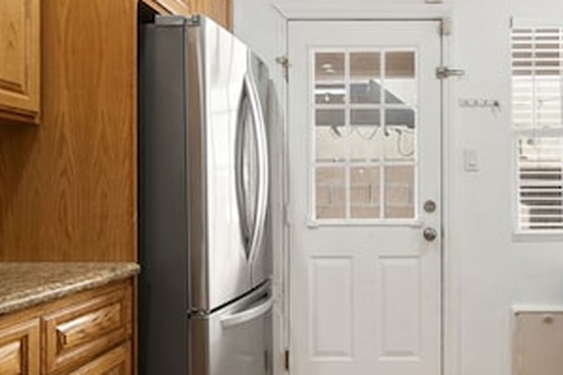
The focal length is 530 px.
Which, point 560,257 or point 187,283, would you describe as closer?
point 187,283

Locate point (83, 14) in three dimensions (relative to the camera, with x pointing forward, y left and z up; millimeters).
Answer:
(1992, 630, 586)

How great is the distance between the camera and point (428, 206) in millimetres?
2651

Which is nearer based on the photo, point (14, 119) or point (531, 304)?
point (14, 119)

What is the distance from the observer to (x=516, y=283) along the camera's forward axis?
2546 mm

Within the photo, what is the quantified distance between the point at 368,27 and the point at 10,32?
5.14 ft

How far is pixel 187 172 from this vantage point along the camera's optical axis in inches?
79.0

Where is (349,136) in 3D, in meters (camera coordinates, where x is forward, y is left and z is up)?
(2.76, -0.37, 0.27)

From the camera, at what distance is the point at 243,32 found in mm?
2882

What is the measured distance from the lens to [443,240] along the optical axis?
104 inches

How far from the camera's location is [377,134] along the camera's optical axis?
8.95 ft

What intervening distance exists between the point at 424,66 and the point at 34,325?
78.8 inches

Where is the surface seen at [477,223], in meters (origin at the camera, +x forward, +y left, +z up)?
(2.59, -1.01, -0.19)

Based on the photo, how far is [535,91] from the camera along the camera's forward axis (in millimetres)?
2560

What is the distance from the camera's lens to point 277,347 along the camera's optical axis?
285 cm

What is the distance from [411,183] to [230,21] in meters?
1.25

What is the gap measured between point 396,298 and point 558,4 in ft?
5.74

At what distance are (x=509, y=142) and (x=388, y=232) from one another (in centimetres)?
78

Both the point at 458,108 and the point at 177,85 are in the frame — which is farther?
the point at 458,108

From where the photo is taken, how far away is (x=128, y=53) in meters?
1.96

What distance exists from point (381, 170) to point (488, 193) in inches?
22.5
